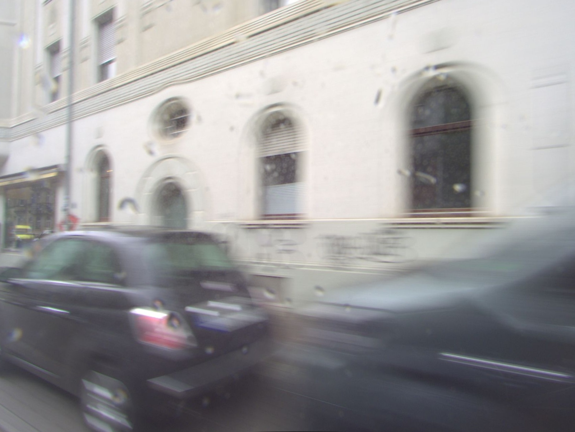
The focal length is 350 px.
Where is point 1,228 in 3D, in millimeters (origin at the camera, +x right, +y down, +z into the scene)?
(-10847, 454, 13480)

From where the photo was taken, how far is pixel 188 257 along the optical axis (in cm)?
363

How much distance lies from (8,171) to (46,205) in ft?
11.3

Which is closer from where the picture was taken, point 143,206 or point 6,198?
point 143,206

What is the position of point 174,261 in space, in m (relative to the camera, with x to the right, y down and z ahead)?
(-1.23, 0.46, 3.76)

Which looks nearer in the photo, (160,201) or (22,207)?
(160,201)

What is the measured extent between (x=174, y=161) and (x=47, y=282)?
17.9 ft

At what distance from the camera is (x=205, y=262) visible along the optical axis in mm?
3785

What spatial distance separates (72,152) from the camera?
1104 centimetres

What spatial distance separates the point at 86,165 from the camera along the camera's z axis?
416 inches

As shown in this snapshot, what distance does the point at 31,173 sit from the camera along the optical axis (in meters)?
12.6

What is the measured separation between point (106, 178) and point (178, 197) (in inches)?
136

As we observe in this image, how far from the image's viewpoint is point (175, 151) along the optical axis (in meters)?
8.32

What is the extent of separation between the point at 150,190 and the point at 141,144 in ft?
3.96

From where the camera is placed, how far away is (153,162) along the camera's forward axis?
8.76 metres

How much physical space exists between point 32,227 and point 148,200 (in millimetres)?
8107

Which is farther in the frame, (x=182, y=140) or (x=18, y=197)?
(x=18, y=197)

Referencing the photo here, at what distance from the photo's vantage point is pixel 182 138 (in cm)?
822

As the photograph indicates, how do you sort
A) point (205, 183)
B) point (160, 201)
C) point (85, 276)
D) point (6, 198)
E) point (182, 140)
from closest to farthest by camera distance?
point (85, 276)
point (205, 183)
point (182, 140)
point (160, 201)
point (6, 198)

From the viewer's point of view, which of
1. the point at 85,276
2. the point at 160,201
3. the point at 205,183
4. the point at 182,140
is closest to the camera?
the point at 85,276

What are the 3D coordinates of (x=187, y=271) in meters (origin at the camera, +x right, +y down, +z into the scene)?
(-1.14, 0.59, 3.89)

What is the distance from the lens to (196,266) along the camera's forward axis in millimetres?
3879

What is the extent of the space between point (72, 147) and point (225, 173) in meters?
6.62
